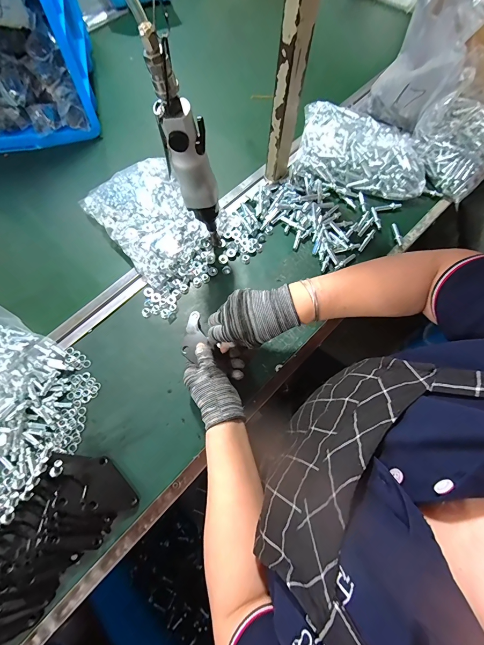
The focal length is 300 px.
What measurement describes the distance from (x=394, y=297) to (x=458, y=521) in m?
0.25

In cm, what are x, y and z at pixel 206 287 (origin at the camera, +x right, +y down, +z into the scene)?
(-6.2, -6.2, 53.1)

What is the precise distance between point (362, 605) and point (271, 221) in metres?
0.53

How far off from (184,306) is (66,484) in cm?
30.0

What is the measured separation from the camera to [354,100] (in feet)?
2.24

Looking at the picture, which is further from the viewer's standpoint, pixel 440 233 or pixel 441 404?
pixel 440 233

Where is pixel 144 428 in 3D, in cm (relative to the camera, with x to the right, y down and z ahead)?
(-14.8, 16.1, 45.5)

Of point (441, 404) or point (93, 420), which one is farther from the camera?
point (93, 420)

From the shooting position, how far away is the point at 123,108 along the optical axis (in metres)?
0.65

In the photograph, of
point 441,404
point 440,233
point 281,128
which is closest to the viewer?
point 441,404

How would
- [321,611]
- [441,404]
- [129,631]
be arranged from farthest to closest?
[129,631] > [441,404] > [321,611]

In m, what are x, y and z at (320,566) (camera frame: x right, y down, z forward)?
(0.056, 0.174, 0.213)

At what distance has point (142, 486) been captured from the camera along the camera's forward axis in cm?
42.4

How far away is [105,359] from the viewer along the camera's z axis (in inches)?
19.01

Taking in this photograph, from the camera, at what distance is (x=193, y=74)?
2.763 ft

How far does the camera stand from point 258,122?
2.163ft

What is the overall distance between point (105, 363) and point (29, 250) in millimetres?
257

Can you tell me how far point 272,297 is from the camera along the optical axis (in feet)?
1.30

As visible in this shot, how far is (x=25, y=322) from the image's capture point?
48.6 centimetres

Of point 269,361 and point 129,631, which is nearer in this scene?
point 269,361

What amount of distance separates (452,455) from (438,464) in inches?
0.43

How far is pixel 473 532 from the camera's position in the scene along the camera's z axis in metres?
0.18

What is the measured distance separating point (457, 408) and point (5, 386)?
55.9cm
